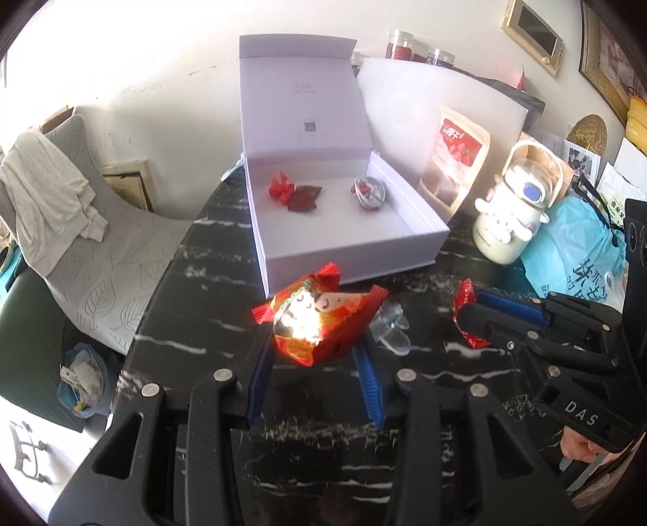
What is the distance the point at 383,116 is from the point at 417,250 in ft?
0.89

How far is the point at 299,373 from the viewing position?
205 mm

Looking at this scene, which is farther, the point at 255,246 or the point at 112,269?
the point at 112,269

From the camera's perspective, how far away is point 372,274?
0.28 meters

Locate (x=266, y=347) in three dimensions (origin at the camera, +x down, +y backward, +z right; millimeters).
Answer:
(35, -94, -20)

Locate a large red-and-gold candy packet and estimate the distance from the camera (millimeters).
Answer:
[319, 324], 90 millimeters

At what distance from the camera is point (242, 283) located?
10.48 inches

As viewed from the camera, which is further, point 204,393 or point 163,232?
point 163,232

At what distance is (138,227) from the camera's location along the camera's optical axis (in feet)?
2.25

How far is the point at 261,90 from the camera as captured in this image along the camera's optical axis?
351 millimetres

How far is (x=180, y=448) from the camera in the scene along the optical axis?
0.14 metres

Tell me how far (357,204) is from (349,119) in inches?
6.41

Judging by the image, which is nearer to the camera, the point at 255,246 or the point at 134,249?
the point at 255,246

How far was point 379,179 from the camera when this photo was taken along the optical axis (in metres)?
0.40

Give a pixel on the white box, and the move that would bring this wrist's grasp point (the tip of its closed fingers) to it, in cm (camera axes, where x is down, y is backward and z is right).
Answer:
[347,258], offset (-3.5, -11.7, 3.3)

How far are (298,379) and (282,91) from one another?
0.43m

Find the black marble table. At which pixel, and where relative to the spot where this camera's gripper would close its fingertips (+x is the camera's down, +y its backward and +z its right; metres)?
(169, 324), offset (0.033, -0.091, -0.152)

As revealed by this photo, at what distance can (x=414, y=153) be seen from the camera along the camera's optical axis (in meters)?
0.39

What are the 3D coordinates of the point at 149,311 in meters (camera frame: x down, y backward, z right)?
(0.058, -0.228, -0.185)
